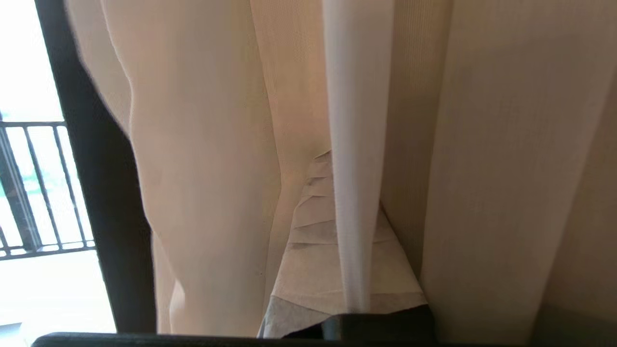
Query: Quick check: how far is the surface at [96, 185] from the surface at [96, 176]? Report lengths in inches.
Result: roughly 0.3 inches
Query: Distance of the surface at [96, 185] from camera < 4.8 inches? True or false?
Result: False.
Query: Range to the surface at [94, 203]? Report lengths in inches.
Result: The depth is 11.1 inches.
Query: Distance of the surface at [126, 239] from the lens? Report lengths in inches.
Result: Looks like 11.9 inches.
Query: Let me know the depth of the surface at [95, 175]. Report lengths in inches.
Result: I'd say 10.8 inches.
Query: Tell me how far into the scene the surface at [121, 253] sits, measured from the camera. Report lengths in inches.
Result: 12.1 inches or so.
Query: How far off is the surface at [123, 255] from whoever took this picture? Report lengths in inches.
Result: Roughly 12.1 inches.
